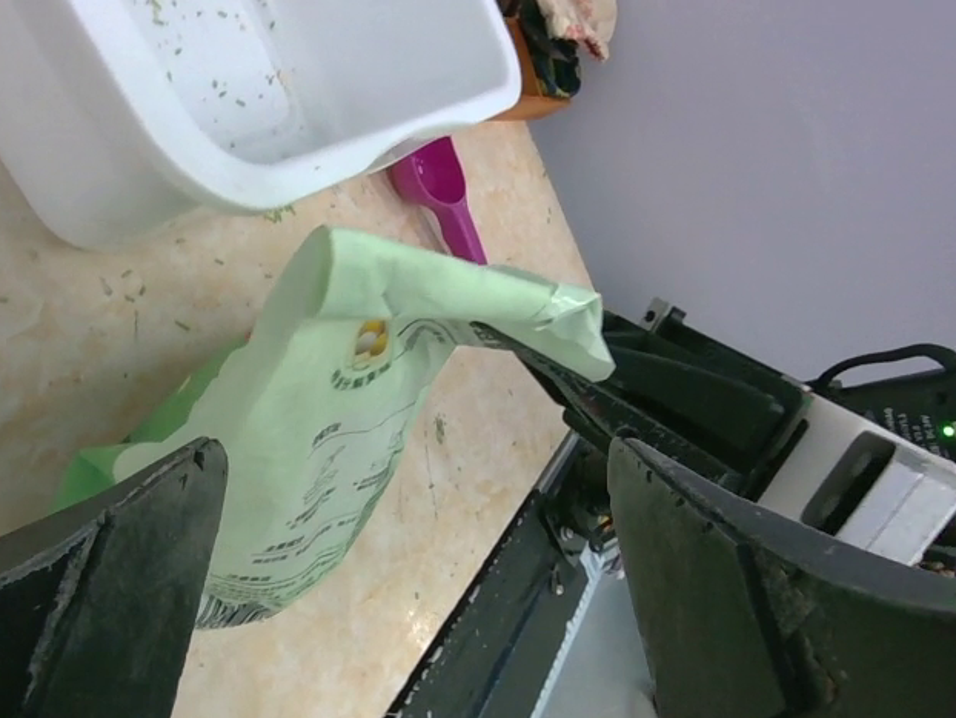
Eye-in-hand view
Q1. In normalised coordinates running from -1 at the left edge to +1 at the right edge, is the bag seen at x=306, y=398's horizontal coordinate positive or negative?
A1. Negative

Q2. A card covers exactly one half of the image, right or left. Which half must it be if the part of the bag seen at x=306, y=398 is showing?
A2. Right

